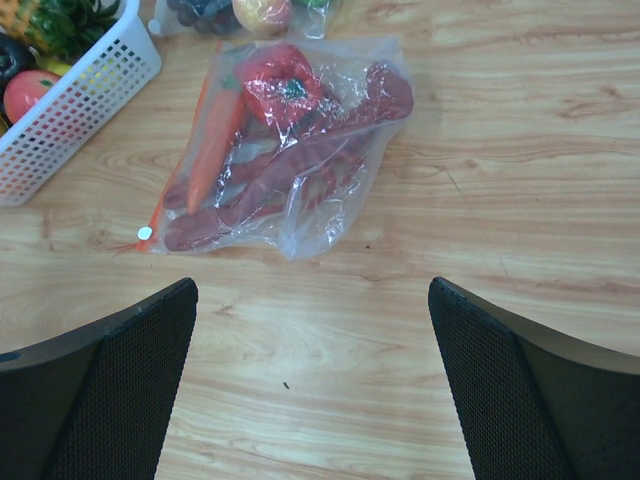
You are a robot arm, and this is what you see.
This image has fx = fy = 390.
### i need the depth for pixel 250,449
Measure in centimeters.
Close to 37.8 centimetres.

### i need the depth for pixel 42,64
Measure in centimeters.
Close to 48.9 centimetres.

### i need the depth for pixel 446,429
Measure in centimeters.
Close to 33.9 centimetres.

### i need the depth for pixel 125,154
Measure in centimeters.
Close to 48.8 centimetres.

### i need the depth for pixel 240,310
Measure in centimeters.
Close to 40.8 centimetres.

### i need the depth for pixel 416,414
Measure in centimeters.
Close to 34.7 centimetres.

